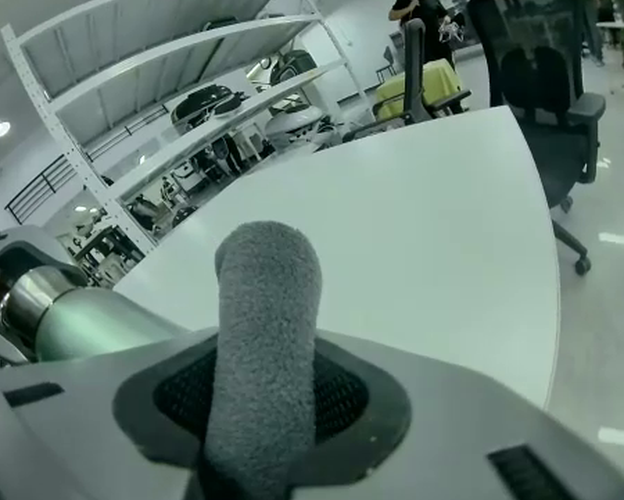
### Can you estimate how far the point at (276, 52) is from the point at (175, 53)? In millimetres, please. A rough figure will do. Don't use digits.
one thousand three hundred millimetres

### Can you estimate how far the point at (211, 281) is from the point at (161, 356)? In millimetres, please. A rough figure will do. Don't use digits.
two hundred seven millimetres

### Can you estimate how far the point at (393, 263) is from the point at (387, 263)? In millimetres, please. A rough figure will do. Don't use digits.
four millimetres

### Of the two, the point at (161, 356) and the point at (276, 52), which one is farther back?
the point at (276, 52)

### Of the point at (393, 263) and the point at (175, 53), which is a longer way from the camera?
the point at (175, 53)

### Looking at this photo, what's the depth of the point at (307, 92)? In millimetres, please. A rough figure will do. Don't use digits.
one thousand eight hundred fifty-five millimetres

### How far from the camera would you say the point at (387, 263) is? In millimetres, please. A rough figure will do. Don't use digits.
one hundred fifty-seven millimetres

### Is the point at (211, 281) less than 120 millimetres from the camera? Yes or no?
no

